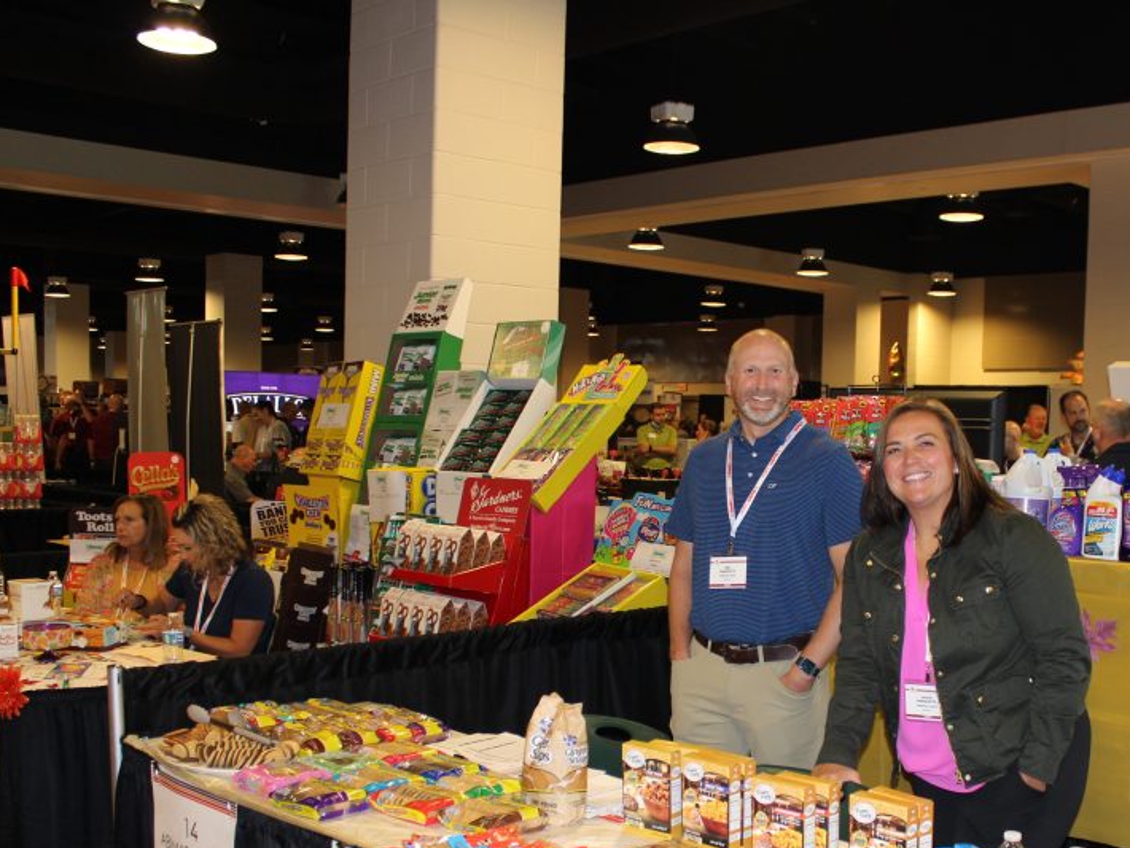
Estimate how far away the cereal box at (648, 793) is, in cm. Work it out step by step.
Edge pixels: (653, 739), (652, 831)
True size ≈ 16.8 cm
Size in pixels = sqrt((653 - 652)^2 + (831 - 739)^2) = 92 px
Focal length ≈ 1310 px
Depth = focal length * true size / size in pixels = 1310 * 16.8 / 92 = 239.2 cm
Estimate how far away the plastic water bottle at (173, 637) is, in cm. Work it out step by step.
Edge pixels: (170, 612), (175, 663)
True size ≈ 17.2 cm
Size in pixels = sqrt((175 - 170)^2 + (663 - 612)^2) = 51 px
Depth = focal length * true size / size in pixels = 1310 * 17.2 / 51 = 441.8 cm
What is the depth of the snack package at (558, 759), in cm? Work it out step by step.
Edge pixels: (557, 694), (553, 825)
True size ≈ 24.8 cm
Size in pixels = sqrt((557 - 553)^2 + (825 - 694)^2) = 131 px
Depth = focal length * true size / size in pixels = 1310 * 24.8 / 131 = 248.0 cm
